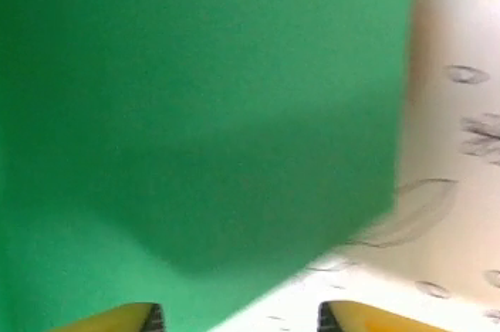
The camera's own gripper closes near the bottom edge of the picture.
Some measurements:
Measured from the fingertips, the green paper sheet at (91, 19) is 2.4in away.
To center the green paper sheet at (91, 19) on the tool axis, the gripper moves 1.1in left and 1.7in up.
